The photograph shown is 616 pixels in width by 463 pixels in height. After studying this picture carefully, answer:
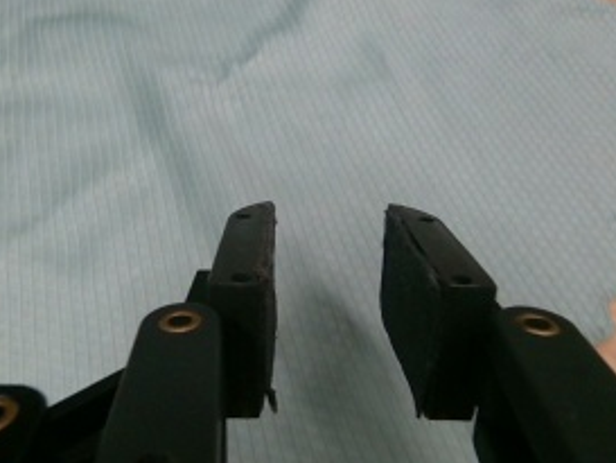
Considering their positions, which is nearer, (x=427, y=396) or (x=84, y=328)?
(x=427, y=396)

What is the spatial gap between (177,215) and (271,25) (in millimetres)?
84

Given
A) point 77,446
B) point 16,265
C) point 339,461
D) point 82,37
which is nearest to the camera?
point 77,446

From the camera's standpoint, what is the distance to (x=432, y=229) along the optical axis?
89 millimetres

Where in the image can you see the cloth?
(152,105)

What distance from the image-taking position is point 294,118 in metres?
0.153

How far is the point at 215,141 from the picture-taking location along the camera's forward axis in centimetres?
14.8

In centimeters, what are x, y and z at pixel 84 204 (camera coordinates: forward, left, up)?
(13.6, 6.3, 0.8)

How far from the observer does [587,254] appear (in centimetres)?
13.1

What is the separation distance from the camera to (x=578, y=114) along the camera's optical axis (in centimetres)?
15.6

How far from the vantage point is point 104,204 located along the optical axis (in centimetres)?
13.6

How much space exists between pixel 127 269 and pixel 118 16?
10.6cm

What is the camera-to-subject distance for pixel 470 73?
16.5 cm

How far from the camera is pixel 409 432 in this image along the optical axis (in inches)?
4.25

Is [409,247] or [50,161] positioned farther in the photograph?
[50,161]

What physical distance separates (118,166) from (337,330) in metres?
0.080

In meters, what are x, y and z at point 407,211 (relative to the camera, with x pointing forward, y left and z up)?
(0.096, -0.019, 0.004)

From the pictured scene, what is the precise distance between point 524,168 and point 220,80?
0.325 ft
